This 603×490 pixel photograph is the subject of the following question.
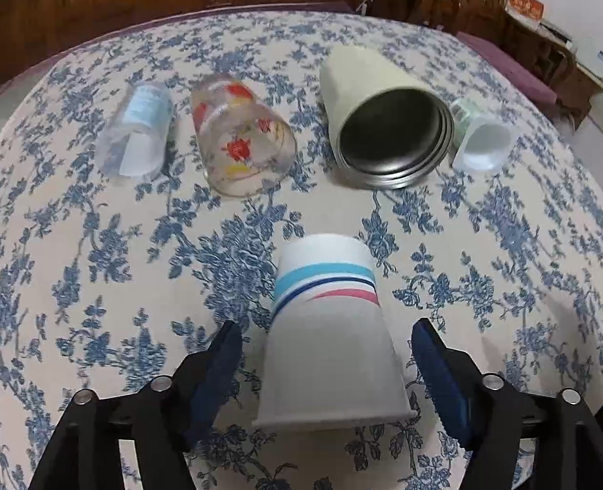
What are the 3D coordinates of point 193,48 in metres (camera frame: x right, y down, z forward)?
(-0.176, -0.303, 0.361)

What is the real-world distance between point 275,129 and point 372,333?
0.488 feet

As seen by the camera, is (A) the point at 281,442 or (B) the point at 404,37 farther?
(B) the point at 404,37

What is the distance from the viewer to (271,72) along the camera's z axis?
318 millimetres

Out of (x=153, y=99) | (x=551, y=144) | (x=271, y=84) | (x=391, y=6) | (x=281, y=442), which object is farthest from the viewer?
(x=391, y=6)

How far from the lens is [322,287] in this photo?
0.120 m

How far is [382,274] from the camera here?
187 mm

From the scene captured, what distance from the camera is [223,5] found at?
859 millimetres

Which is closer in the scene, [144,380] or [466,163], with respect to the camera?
[144,380]

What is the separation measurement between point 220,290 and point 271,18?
0.548m

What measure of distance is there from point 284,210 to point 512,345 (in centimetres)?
19.4

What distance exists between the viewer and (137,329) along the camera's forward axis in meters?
0.155

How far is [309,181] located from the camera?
22.4cm

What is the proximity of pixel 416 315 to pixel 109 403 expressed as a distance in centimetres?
17.0

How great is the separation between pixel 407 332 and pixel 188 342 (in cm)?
13.1

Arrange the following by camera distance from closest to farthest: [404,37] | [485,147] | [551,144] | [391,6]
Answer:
[485,147] < [551,144] < [404,37] < [391,6]

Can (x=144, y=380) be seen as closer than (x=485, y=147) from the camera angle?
Yes

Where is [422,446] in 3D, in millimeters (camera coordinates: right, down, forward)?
(67, 117, 130)

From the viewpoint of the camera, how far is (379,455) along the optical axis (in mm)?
128

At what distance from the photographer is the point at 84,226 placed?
190 millimetres

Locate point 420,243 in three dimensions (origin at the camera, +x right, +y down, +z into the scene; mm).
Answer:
(86, -1, 201)

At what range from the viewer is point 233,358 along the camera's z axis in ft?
0.347

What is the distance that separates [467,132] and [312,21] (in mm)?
436
